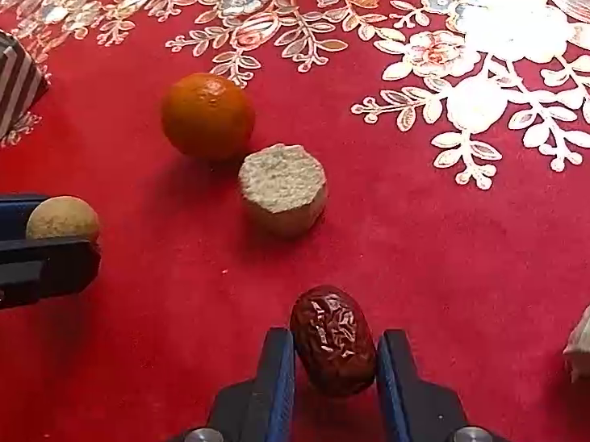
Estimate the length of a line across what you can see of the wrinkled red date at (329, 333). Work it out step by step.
Real size: about 2.9 cm
Edges: (311, 288), (354, 393)
Size in the image = sqrt((354 - 311)^2 + (393 - 288)^2) = 113 px
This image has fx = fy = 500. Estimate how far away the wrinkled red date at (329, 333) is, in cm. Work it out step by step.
Distance from the camera = focal length * real size / size in the image = 500 * 2.9 / 113 = 12.8 cm
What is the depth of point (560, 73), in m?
0.176
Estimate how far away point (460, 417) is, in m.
0.087
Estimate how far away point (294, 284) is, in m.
0.156
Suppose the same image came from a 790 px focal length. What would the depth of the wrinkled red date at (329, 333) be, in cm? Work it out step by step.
Distance from the camera = focal length * real size / size in the image = 790 * 2.9 / 113 = 20.3 cm
